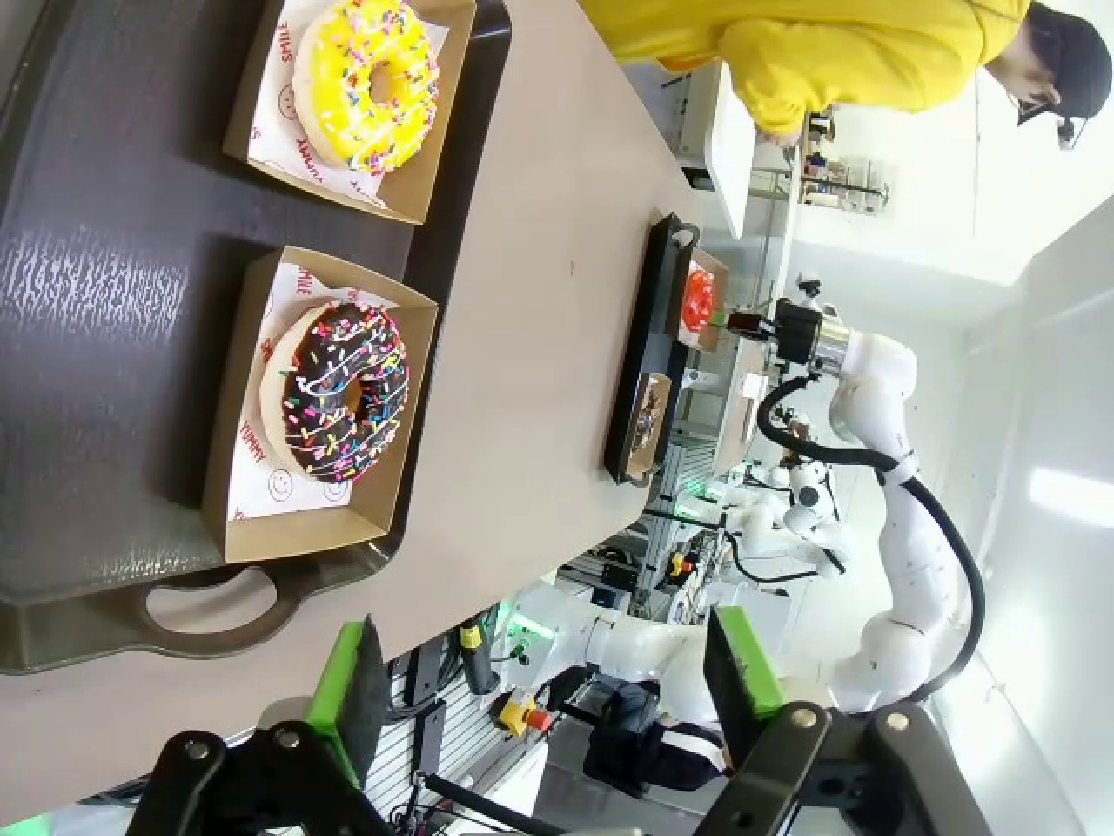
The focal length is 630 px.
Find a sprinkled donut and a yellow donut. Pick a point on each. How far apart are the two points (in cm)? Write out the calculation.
Sprinkled donut: at (338, 375), depth ≈ 28.6 cm
Yellow donut: at (366, 65), depth ≈ 25.4 cm
Difference across the image ≈ 14.6 cm
Depth difference = 28.6 − 25.4 = 3.2 cm
Distance = √(difference across the image² + depth difference²) = √(14.6² + 3.2²) = 14.9 cm
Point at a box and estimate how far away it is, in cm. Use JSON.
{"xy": [296, 532], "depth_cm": 31.1}
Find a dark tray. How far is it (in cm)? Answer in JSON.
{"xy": [133, 227], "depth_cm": 20.5}
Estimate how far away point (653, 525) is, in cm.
252.0
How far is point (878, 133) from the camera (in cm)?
399.7
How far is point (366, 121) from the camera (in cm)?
26.6
